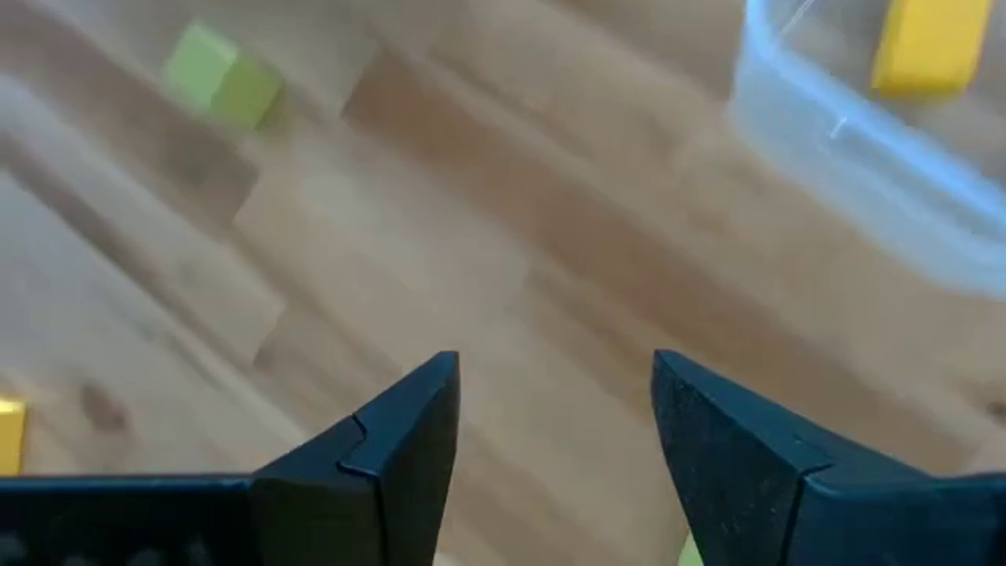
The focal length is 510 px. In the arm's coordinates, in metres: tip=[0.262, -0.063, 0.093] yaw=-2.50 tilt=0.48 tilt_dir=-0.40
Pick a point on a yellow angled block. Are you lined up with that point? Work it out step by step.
Yellow angled block: pixel (934, 29)
Going straight down, the gripper lands at: (604, 340)
Offset right in the image ≈ 0.114 m
Offset up in the image ≈ 0.109 m
Image right, in the arm's axes = (cos(yaw), sin(yaw)) = (cos(-2.50), sin(-2.50)) = (-0.801, -0.598)
Image up, in the arm's axes = (-sin(yaw), cos(yaw)) = (0.598, -0.801)
Move = offset right · image right + offset up · image up = 0.114 · (-0.801, -0.598) + 0.109 · (0.598, -0.801) = (-0.026, -0.155) m
New position = tip + move = (0.262, -0.063) + (-0.026, -0.155) = (0.236, -0.218) m
Length of the move = √((-0.026)² + (-0.155)²) = 0.157 m
Lined up (within 0.02 m)? 0.157 ≥ 0.02, so no
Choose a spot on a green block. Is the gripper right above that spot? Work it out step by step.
Green block: pixel (222, 80)
Going straight down, the gripper lands at: (604, 340)
Offset right in the image ≈ -0.162 m
Offset up in the image ≈ 0.114 m
Image right, in the arm's axes = (cos(yaw), sin(yaw)) = (cos(-2.50), sin(-2.50)) = (-0.801, -0.598)
Image up, in the arm's axes = (-sin(yaw), cos(yaw)) = (0.598, -0.801)
Move = offset right · image right + offset up · image up = -0.162 · (-0.801, -0.598) + 0.114 · (0.598, -0.801) = (0.198, 0.006) m
New position = tip + move = (0.262, -0.063) + (0.198, 0.006) = (0.460, -0.057) m
Length of the move = √(0.198² + 0.006²) = 0.198 m
Lined up (within 0.02 m)? 0.198 ≥ 0.02, so no
